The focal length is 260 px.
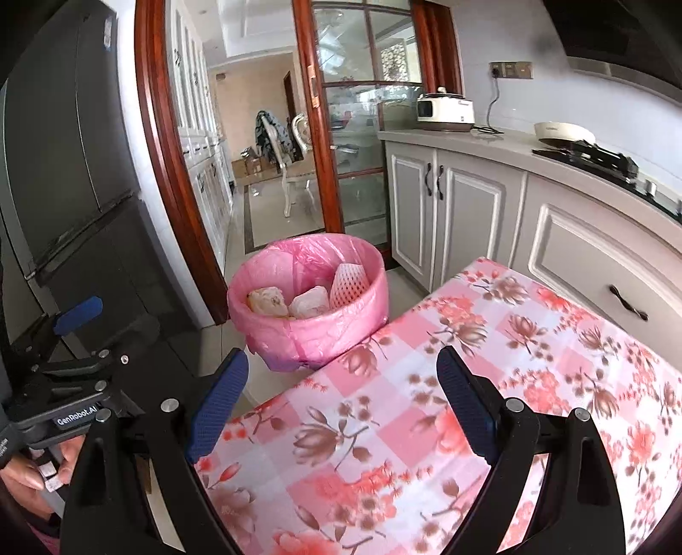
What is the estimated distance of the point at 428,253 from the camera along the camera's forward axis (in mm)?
1096

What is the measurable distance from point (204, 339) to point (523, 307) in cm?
138.7

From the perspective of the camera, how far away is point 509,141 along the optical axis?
670mm

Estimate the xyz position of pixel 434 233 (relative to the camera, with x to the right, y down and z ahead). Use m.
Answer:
(0.365, -0.193, 0.995)

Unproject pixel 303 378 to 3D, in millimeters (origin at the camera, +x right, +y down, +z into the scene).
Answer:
(-55, 133, 340)

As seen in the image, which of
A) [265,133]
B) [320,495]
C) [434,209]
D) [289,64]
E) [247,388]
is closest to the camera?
[320,495]

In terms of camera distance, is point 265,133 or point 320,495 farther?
point 265,133

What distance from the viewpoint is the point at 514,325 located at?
329 millimetres

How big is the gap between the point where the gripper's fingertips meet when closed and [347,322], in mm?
183

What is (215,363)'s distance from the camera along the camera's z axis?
1.101 metres

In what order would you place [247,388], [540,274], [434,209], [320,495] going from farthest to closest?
[434,209] → [540,274] → [247,388] → [320,495]

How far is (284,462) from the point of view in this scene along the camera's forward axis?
224mm

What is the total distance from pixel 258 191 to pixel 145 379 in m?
3.674

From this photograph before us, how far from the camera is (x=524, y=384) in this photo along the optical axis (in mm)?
249

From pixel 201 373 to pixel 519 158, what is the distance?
143.0 centimetres

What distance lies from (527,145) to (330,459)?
96.8 centimetres

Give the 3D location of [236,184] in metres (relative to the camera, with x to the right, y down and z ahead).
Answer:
(-1.982, -1.798, 4.366)

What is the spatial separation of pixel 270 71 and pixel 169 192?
16.369ft

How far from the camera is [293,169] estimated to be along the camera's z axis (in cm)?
240.7

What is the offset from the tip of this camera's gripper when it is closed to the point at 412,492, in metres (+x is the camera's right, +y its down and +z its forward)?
(0.064, 0.161, 0.052)

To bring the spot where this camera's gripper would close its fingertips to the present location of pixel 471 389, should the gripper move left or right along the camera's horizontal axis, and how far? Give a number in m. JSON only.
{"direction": "right", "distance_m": 0.044}

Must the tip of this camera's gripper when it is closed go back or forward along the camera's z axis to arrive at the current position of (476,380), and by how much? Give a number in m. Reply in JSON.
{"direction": "back", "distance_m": 0.045}

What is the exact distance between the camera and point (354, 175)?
52.14 inches

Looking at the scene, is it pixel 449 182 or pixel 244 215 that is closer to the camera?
pixel 449 182

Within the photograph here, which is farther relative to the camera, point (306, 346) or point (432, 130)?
point (432, 130)

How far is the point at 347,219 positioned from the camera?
1462 mm

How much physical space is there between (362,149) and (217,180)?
1.743 metres
